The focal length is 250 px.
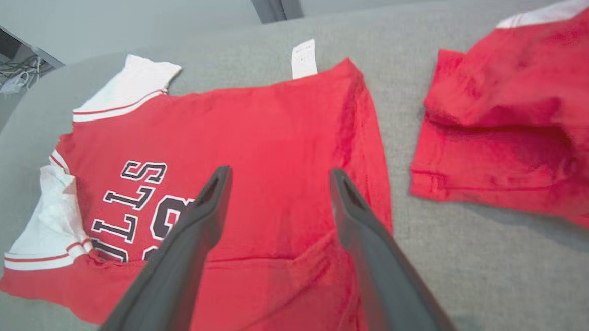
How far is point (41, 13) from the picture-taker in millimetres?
710

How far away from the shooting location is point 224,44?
33.1 centimetres

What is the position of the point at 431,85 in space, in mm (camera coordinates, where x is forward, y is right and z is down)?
(199, 108, -64)

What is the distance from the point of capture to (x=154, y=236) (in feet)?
0.758

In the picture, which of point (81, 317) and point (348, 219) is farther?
point (81, 317)

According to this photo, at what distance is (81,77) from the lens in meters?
0.414

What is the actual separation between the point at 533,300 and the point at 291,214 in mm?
162

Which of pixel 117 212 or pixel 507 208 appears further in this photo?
pixel 117 212

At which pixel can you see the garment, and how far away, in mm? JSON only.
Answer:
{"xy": [264, 122], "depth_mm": 240}

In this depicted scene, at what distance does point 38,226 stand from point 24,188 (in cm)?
11.8

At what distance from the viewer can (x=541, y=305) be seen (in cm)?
14.7

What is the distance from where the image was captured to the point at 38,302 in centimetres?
25.6

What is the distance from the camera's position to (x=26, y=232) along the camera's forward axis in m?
0.281

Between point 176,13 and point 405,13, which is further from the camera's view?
point 176,13

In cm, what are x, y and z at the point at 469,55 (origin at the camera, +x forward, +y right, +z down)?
(20.6, 14.4, -9.1)

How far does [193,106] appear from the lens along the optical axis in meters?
0.270

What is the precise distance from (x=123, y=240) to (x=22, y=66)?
2139mm

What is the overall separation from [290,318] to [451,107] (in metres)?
0.182
